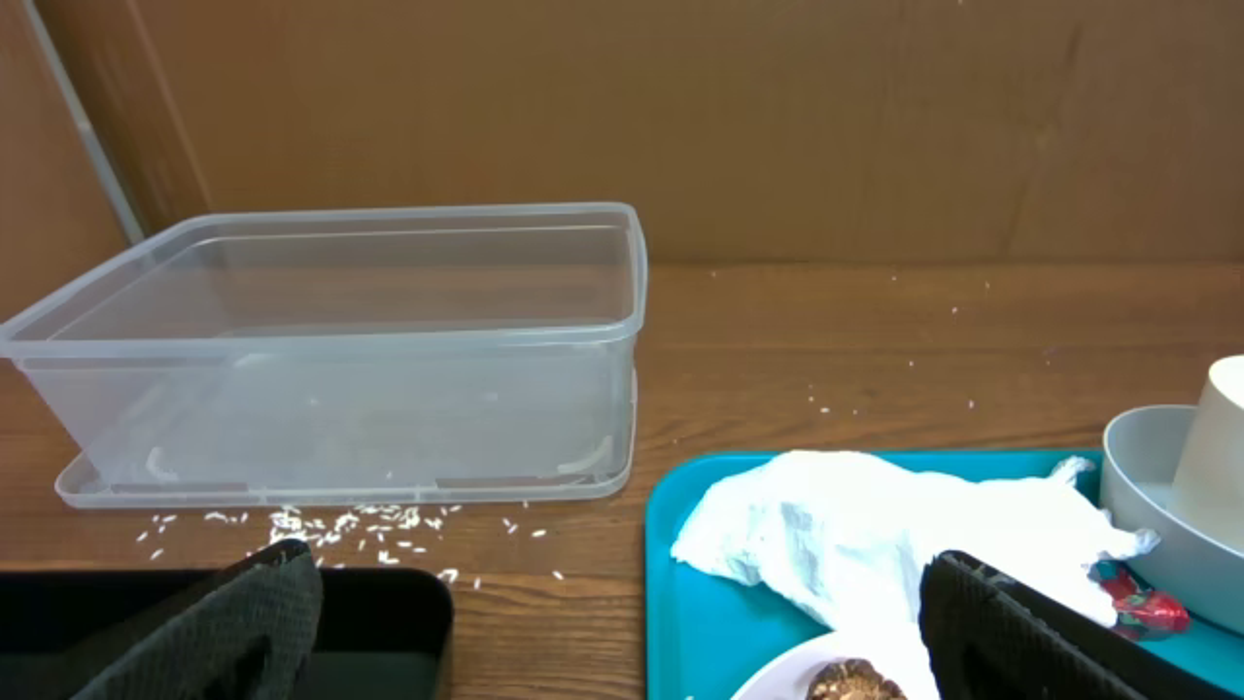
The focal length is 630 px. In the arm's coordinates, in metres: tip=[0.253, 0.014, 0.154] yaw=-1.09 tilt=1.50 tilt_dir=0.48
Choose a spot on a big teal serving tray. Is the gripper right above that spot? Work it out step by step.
Big teal serving tray: at (724, 625)
Spot straight below the gripper: below the image
Offset right in the image ≈ 0.042 m
Offset up in the image ≈ 0.108 m
Image right, in the arm's axes = (cos(yaw), sin(yaw)) = (cos(-1.09), sin(-1.09)) = (0.462, -0.887)
Image up, in the arm's axes = (-sin(yaw), cos(yaw)) = (0.887, 0.462)
Move = offset right × image right + offset up × image up = 0.042 × (0.462, -0.887) + 0.108 × (0.887, 0.462) = (0.115, 0.013) m
Goal = tip + move = (0.253, 0.014) + (0.115, 0.013) = (0.368, 0.027) m
Length of the move = √(0.115² + 0.013²) = 0.116 m
Lined up (within 0.02 m)? 0.116 ≥ 0.02, so no
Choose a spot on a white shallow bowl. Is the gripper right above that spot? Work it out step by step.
White shallow bowl: at (1194, 566)
Spot straight below the gripper: below the image
Offset right in the image ≈ 0.229 m
Offset up in the image ≈ 0.108 m
Image right, in the arm's axes = (cos(yaw), sin(yaw)) = (cos(-1.09), sin(-1.09)) = (0.462, -0.887)
Image up, in the arm's axes = (-sin(yaw), cos(yaw)) = (0.887, 0.462)
Move = offset right × image right + offset up × image up = 0.229 × (0.462, -0.887) + 0.108 × (0.887, 0.462) = (0.202, -0.153) m
Goal = tip + move = (0.253, 0.014) + (0.202, -0.153) = (0.455, -0.139) m
Length of the move = √(0.202² + (-0.153)²) = 0.253 m
Lined up (within 0.02 m)? 0.253 ≥ 0.02, so no
